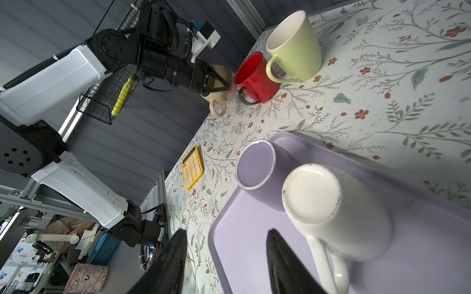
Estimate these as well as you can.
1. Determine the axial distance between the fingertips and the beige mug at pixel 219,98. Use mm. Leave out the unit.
393
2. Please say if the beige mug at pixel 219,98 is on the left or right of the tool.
left
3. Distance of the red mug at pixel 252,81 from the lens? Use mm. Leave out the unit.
377
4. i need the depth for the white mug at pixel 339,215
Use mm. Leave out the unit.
127
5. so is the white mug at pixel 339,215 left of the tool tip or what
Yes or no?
No
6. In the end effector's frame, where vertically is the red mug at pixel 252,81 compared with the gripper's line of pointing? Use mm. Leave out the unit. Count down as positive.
-37
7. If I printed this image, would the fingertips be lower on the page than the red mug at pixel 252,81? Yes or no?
Yes
